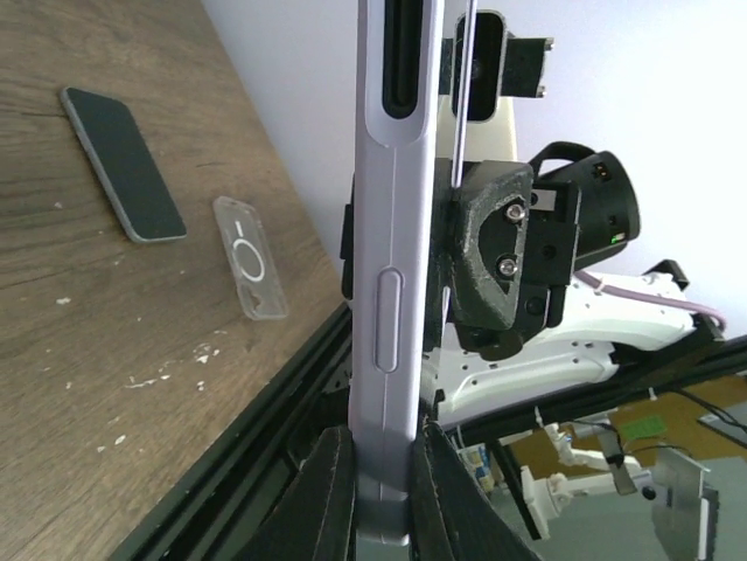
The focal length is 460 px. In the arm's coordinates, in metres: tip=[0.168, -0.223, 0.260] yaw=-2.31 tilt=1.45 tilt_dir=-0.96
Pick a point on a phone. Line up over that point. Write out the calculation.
Phone: pixel (105, 125)
Where the gripper would land: left of the image
Error right in the image: about -0.071 m, after correcting for the viewing angle (in raw pixels, the point is right of the landing spot)
Error up in the image: about 0.356 m
Image right, in the arm's axes = (cos(yaw), sin(yaw)) = (cos(-2.31), sin(-2.31)) = (-0.674, -0.739)
Image up, in the arm's axes = (-sin(yaw), cos(yaw)) = (0.739, -0.674)
Move = error right * image right + error up * image up = -0.071 * (-0.674, -0.739) + 0.356 * (0.739, -0.674) = (0.311, -0.187) m
New position = tip + move = (0.168, -0.223) + (0.311, -0.187) = (0.479, -0.410) m
Length of the move = sqrt(0.311^2 + (-0.187)^2) = 0.363 m
Lined up to begin with (within 0.02 m)? 0.363 >= 0.02, so no
